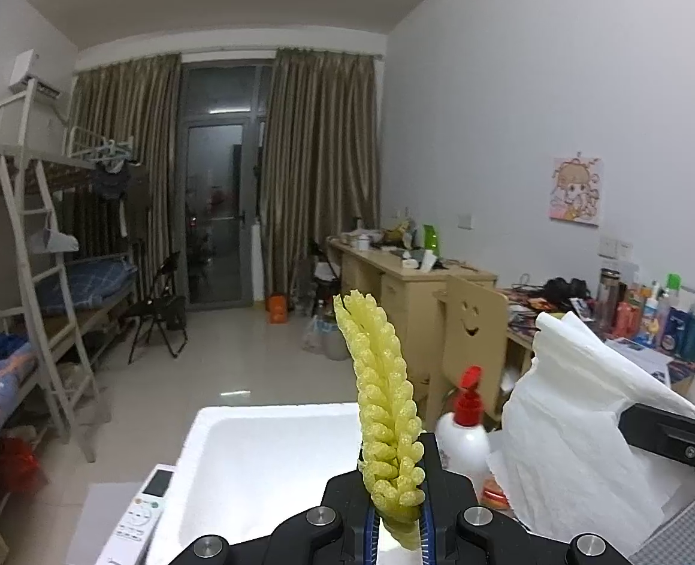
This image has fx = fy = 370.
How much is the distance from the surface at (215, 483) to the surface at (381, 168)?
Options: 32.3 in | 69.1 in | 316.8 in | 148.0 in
148.0 in
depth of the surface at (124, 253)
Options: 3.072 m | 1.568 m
3.072 m
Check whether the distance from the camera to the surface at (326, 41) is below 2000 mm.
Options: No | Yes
No
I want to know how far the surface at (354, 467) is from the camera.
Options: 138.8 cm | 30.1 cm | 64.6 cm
30.1 cm
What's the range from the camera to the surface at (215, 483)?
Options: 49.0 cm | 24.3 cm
24.3 cm
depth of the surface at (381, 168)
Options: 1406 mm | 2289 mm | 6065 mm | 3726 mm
3726 mm
